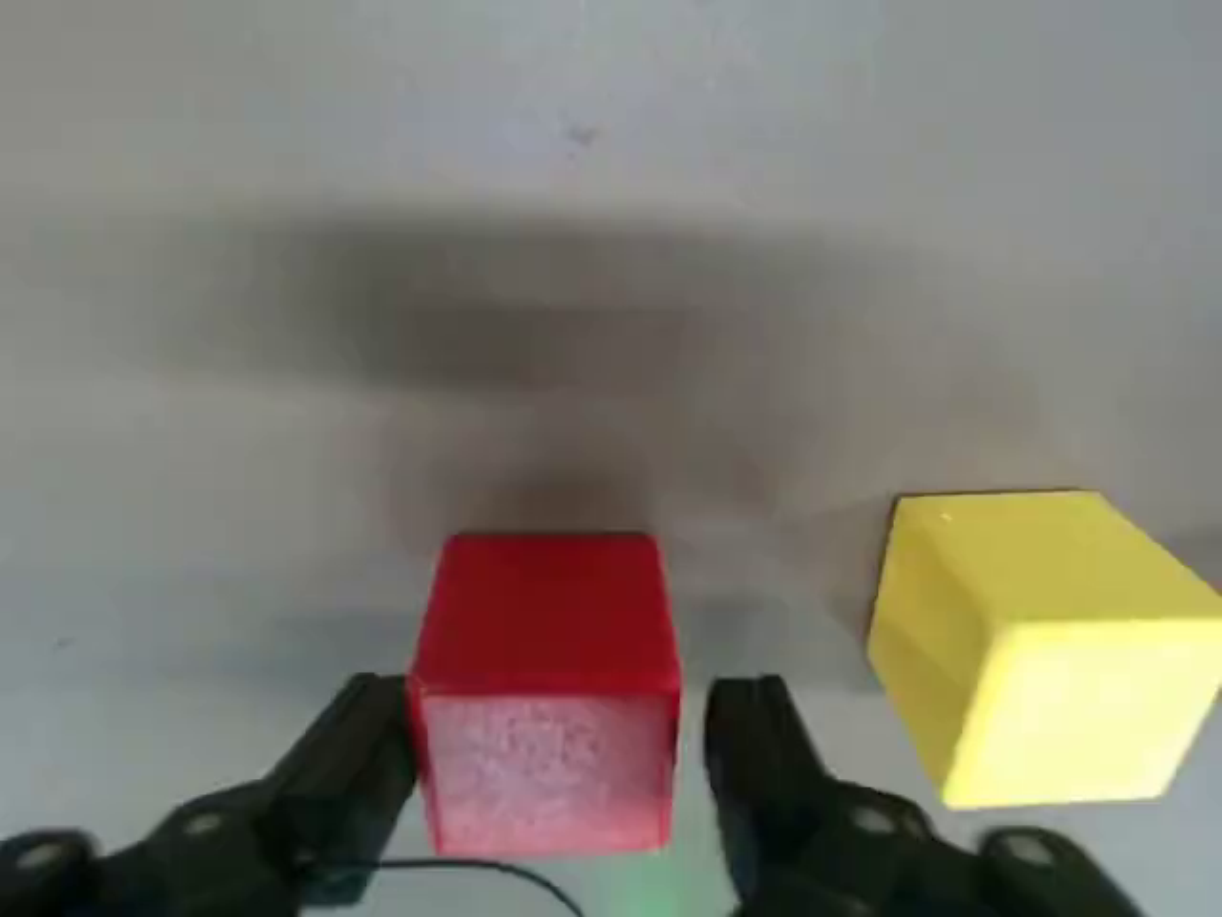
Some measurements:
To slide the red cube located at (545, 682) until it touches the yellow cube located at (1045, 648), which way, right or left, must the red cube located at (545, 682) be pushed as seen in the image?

right

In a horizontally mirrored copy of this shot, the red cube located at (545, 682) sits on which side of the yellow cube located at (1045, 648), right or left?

right

